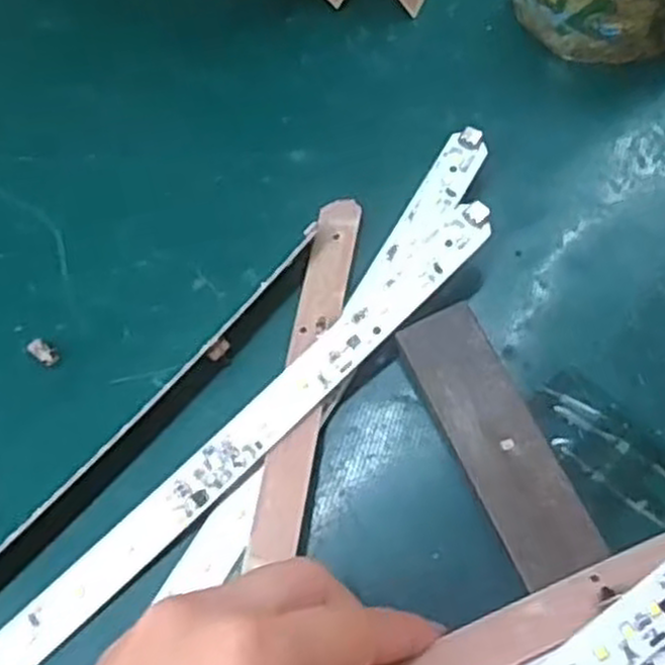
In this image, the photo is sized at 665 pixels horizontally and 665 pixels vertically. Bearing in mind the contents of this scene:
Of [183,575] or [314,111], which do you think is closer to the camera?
[183,575]

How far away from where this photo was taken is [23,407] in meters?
0.326

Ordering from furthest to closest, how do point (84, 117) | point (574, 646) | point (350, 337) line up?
point (84, 117) → point (350, 337) → point (574, 646)

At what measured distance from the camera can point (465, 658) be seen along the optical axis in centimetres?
24.9

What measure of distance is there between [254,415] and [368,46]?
7.29 inches

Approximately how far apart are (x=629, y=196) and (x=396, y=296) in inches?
4.31

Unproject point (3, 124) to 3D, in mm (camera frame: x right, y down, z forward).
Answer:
(-148, -95, 381)

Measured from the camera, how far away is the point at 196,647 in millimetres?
204

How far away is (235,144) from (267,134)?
0.047 feet

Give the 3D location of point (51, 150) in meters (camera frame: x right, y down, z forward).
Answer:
(-0.124, -0.082, 0.372)

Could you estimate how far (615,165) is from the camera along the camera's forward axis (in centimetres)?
32.5

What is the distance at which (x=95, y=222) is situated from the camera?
35.2 cm

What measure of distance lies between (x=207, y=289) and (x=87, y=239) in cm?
5.8

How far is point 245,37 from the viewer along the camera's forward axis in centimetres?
38.2

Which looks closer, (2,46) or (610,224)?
(610,224)

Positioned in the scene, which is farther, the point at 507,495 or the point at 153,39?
the point at 153,39

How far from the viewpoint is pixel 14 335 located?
337 mm

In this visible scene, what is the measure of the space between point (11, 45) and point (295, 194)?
6.75 inches

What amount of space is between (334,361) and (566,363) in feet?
0.291

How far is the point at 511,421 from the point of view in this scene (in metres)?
0.281

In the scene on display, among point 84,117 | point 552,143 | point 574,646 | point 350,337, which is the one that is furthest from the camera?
point 84,117

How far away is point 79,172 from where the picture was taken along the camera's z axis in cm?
36.4

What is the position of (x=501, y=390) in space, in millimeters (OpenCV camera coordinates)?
(61, 21, 286)
